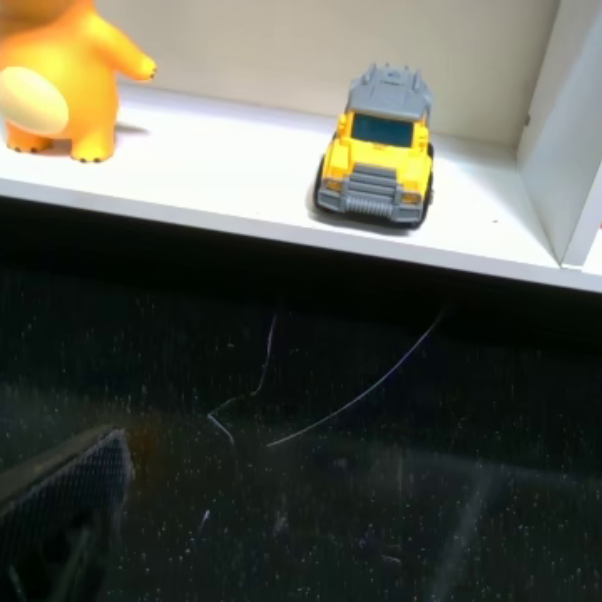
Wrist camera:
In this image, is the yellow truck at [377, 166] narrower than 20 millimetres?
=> No
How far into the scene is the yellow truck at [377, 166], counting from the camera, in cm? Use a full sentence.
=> From the lens, the yellow truck at [377, 166] is about 27.0 centimetres away.
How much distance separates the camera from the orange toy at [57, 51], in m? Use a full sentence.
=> Seen from the camera, the orange toy at [57, 51] lies at a depth of 0.284 metres.
